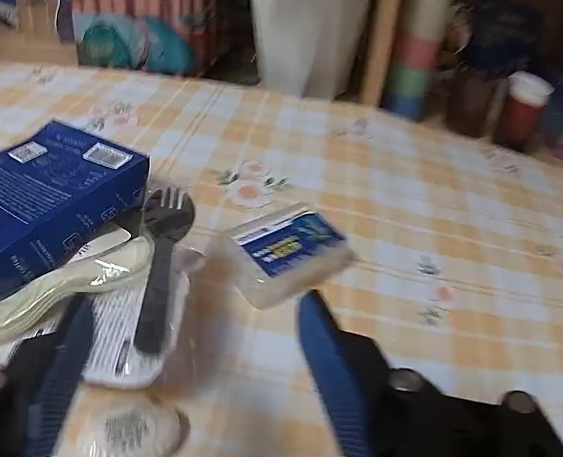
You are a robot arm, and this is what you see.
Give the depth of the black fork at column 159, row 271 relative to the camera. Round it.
It's 8in away.
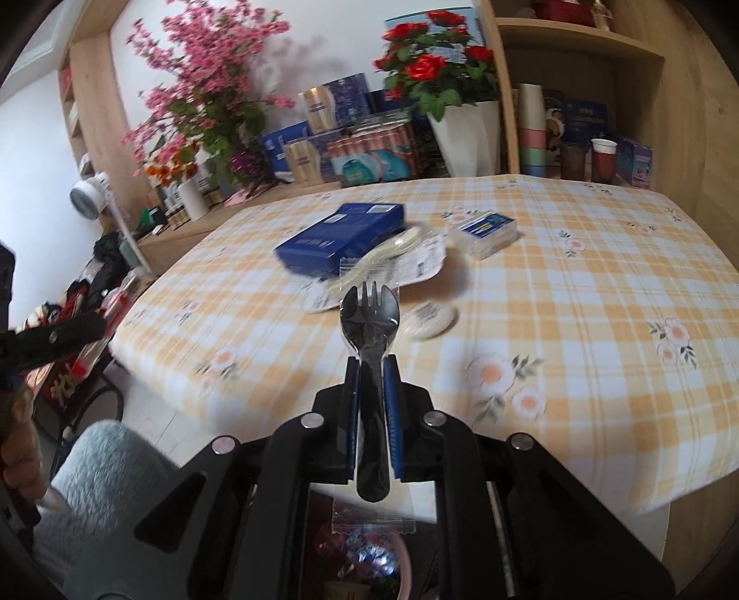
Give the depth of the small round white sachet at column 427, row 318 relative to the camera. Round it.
It's 10in away.
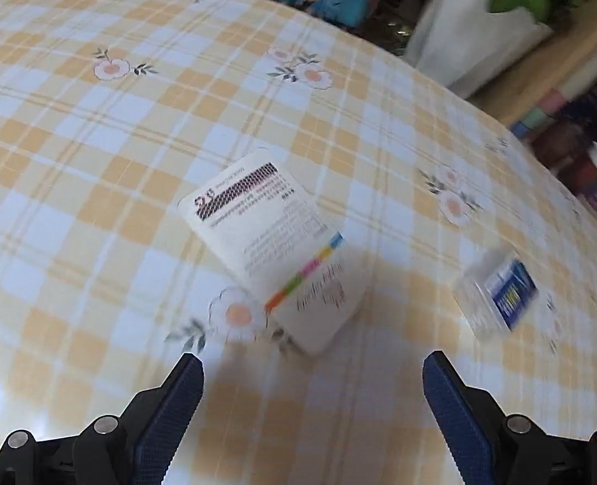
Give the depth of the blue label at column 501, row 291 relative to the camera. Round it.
It's 9in away.
